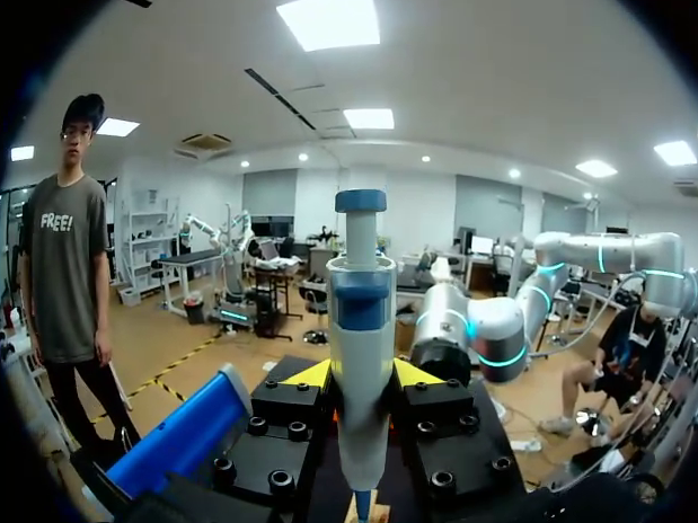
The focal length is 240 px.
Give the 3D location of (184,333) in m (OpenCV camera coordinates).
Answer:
(-1.904, 0.794, 2.188)

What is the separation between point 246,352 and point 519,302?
2242 millimetres

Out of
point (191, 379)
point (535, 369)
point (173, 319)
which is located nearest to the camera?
point (191, 379)

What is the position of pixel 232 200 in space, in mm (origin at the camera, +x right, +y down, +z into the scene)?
(-3078, -1644, 5676)

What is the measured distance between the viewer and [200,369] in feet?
5.37

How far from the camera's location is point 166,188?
11.634 feet

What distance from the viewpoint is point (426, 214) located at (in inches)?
197.18

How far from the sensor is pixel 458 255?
4.65 meters

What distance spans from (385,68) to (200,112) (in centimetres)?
218.6

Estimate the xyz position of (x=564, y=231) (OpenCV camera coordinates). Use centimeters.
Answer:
(553.1, -85.8, 428.3)

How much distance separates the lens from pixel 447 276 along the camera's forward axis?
77.55 inches

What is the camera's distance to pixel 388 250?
17.058 feet

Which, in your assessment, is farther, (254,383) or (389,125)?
(389,125)

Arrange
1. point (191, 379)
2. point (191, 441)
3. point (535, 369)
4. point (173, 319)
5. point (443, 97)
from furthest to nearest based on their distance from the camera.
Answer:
point (173, 319)
point (443, 97)
point (535, 369)
point (191, 379)
point (191, 441)

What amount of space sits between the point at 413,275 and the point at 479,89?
197.3cm

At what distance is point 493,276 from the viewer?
11.255 feet

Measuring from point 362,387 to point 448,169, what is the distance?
207.71 inches

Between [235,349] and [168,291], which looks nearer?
[235,349]

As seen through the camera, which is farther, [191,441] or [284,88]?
[284,88]

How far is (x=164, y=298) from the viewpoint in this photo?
10.297 feet

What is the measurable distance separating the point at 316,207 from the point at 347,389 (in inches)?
221.51

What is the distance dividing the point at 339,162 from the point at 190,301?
394.3cm

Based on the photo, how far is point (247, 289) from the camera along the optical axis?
2969mm
